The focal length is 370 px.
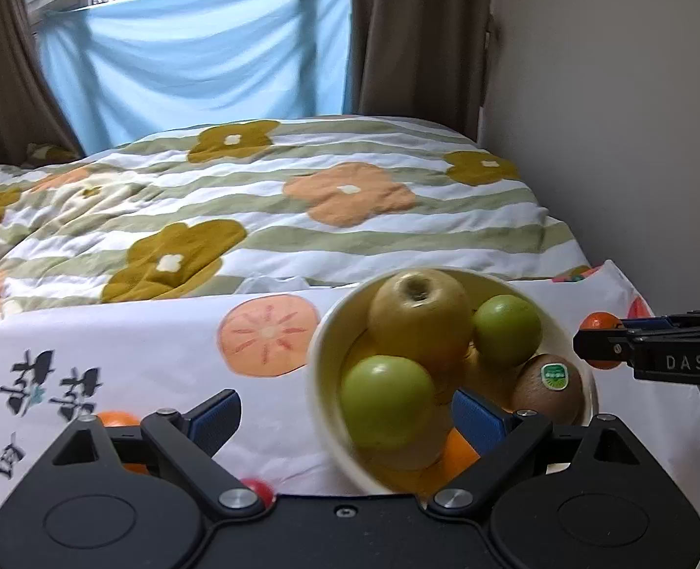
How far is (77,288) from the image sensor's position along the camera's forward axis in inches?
23.26

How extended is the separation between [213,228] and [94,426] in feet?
2.167

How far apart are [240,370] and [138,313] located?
0.122 m

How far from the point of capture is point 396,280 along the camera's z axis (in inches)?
9.36

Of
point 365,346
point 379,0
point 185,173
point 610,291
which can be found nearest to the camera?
point 365,346

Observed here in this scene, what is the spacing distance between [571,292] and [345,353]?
24.8cm

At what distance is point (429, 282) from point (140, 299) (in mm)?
541

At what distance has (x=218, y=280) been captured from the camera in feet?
1.851

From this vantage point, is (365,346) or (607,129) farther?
(607,129)

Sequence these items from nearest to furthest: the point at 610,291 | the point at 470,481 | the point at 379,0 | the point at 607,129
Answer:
1. the point at 470,481
2. the point at 610,291
3. the point at 607,129
4. the point at 379,0

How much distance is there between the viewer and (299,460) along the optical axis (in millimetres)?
207

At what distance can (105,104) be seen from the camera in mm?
1154

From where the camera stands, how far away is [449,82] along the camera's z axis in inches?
49.06

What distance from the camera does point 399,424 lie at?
17.6 cm

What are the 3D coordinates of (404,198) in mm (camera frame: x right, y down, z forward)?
(122, -195, 801)

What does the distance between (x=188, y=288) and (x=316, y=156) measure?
1.730ft

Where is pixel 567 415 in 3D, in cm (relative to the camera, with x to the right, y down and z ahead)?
(14.0, 8.1, 19.2)

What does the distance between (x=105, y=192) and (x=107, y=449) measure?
1012 mm

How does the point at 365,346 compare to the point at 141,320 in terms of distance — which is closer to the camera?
the point at 365,346

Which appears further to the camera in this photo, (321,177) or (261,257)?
(321,177)

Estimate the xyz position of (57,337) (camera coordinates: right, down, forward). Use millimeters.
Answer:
(-279, 45, 262)

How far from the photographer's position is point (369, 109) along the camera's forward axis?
131.3cm

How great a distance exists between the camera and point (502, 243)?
0.681 metres
